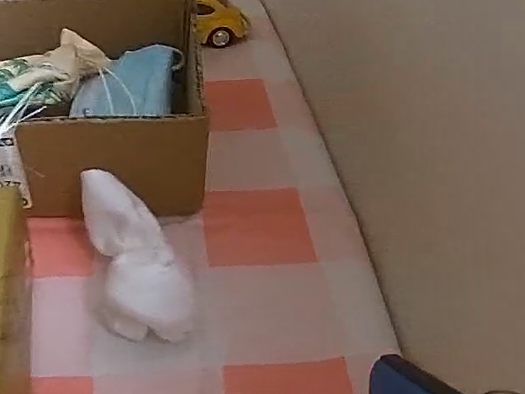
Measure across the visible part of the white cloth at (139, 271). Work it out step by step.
Actual span ≈ 6.6 cm
Edges: (136, 196), (143, 340)
Apparent span = sqrt((143 - 136)^2 + (340 - 196)^2) = 144 px
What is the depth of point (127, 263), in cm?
25.8
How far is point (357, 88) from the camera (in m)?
0.330
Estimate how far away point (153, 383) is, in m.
0.260
